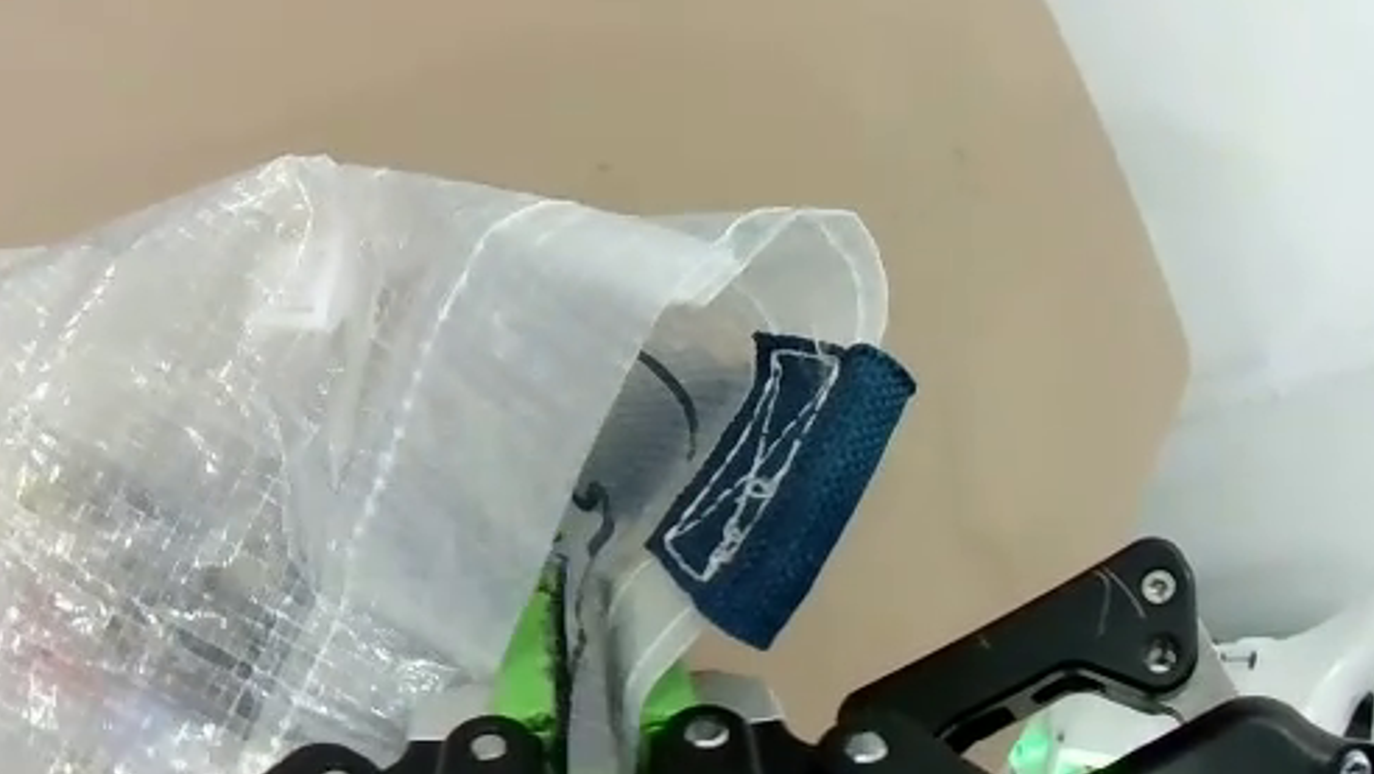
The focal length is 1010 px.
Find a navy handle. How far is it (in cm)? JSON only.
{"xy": [780, 490], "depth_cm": 12.8}
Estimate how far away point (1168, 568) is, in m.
0.127
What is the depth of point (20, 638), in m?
0.202
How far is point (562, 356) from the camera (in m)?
0.138
